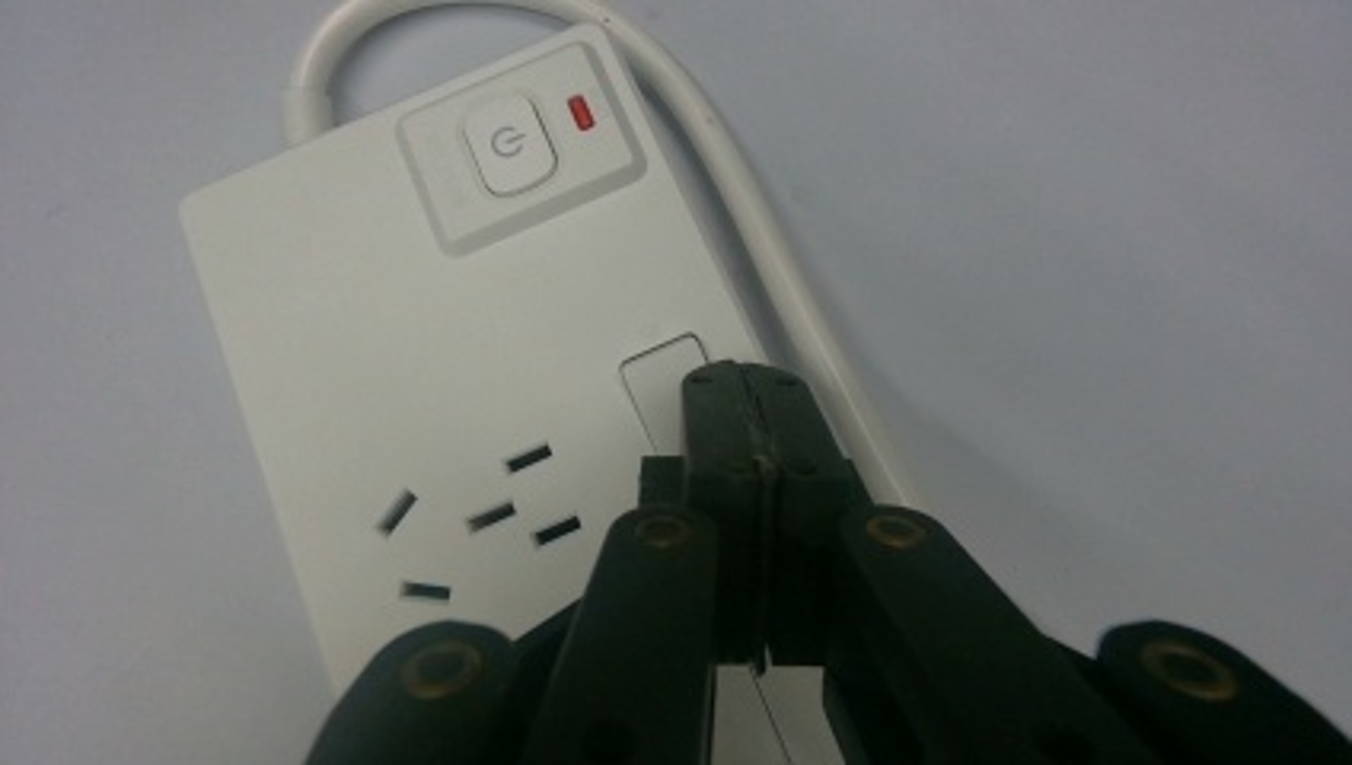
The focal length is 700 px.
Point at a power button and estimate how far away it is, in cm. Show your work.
Position in the image: (505, 132)
Endpoints: (475, 162), (544, 128)
Size in pixels = sqrt((544 - 475)^2 + (162 - 128)^2) = 77 px
True size ≈ 1.3 cm
Distance from the camera = focal length * true size / size in pixels = 700 * 1.3 / 77 = 11.8 cm
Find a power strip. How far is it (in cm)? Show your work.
Position in the image: (470, 294)
Endpoints: (259, 453), (714, 259)
Size in pixels = sqrt((714 - 259)^2 + (453 - 259)^2) = 495 px
True size ≈ 8.4 cm
Distance from the camera = focal length * true size / size in pixels = 700 * 8.4 / 495 = 11.9 cm
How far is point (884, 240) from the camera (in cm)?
14.2
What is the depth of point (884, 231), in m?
0.142
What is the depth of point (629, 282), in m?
0.116
